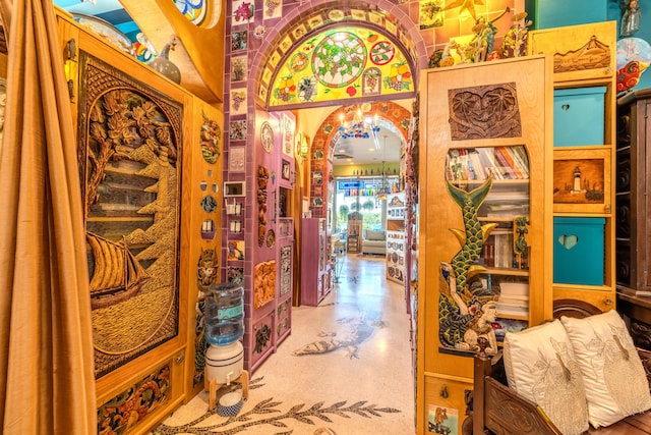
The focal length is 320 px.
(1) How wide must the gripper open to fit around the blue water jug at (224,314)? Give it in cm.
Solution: 24.5 cm
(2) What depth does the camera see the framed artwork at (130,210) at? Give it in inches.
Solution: 66.7 in
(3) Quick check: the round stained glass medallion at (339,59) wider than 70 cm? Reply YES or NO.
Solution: NO
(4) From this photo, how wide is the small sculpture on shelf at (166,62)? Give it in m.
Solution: 0.187 m
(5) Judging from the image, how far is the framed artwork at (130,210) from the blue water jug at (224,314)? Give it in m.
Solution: 0.835 m
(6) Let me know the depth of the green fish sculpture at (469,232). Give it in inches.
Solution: 64.2 in
